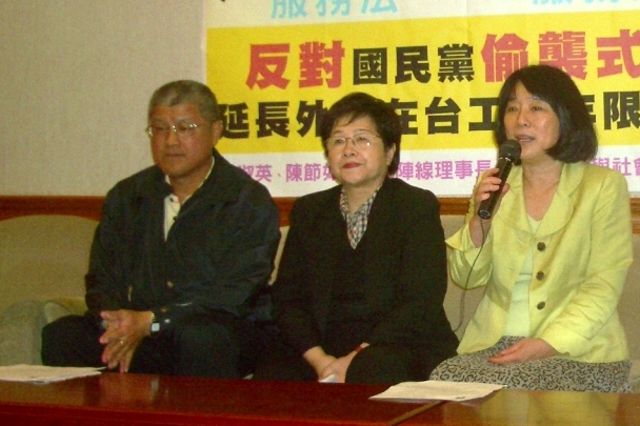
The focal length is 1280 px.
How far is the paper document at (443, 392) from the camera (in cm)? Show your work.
Opposite edges: (369, 398), (501, 386)
Real span ~ 27.2 cm
Apparent span = sqrt((501 - 369)**2 + (398 - 386)**2) = 133 px
Depth = focal length * real span / apparent span = 1280 * 27.2 / 133 = 261.8 cm
